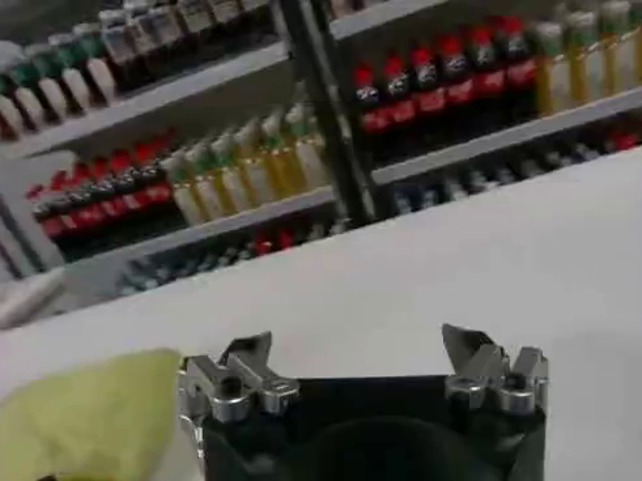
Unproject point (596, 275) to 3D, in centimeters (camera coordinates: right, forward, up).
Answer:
(24.3, 36.4, -3.0)

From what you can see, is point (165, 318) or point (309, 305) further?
point (165, 318)

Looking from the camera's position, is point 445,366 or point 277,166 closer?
point 445,366

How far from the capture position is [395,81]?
1052 millimetres

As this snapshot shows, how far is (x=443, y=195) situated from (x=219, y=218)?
638 millimetres

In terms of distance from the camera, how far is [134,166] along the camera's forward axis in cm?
123.5

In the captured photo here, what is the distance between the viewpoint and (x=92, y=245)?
1330mm

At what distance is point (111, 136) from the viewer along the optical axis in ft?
4.927

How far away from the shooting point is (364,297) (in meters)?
0.468

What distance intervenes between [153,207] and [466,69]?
907 mm

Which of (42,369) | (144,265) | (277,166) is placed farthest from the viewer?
(144,265)

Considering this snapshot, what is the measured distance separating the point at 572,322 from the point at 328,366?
20.5 centimetres

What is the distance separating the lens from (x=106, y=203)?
125.8cm

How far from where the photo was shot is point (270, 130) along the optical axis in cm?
113.9

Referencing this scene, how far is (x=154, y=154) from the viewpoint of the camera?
4.069 feet

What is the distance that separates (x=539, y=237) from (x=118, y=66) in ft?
3.697

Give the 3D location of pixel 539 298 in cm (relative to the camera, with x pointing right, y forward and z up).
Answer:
(19.1, 36.4, -5.1)
